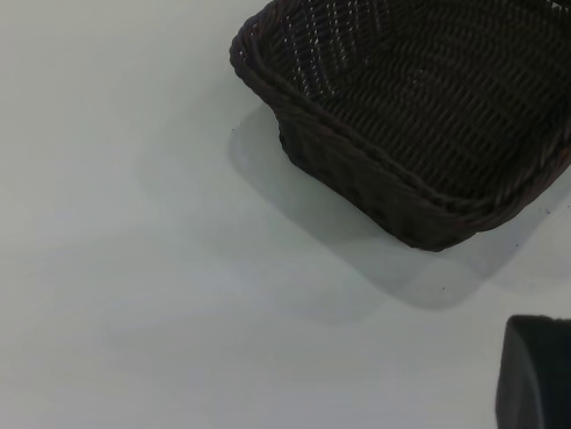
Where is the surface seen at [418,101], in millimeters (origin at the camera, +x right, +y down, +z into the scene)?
(97, -82, 518)

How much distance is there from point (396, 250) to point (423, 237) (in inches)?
1.46

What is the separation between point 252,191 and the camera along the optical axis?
0.514 m

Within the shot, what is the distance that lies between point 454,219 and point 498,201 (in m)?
0.027

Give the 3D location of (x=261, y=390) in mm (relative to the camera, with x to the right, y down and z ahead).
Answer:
(-15, 107, 436)

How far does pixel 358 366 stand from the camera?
1.446 ft

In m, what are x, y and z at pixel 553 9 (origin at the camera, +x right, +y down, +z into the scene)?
(0.213, -0.163, 0.569)

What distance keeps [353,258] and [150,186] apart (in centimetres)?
15.8

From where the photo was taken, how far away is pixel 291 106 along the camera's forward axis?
0.426m

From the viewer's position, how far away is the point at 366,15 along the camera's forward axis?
0.517 meters

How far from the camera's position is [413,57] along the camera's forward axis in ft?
1.773

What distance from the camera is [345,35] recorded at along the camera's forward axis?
0.510m

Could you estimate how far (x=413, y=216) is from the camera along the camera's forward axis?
418 millimetres

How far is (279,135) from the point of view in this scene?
54.0cm

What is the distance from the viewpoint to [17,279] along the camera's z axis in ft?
1.571

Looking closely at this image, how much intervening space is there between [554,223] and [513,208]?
0.116 metres

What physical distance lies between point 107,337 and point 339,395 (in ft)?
0.497

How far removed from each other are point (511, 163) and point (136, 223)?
263mm

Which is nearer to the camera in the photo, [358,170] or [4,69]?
[358,170]
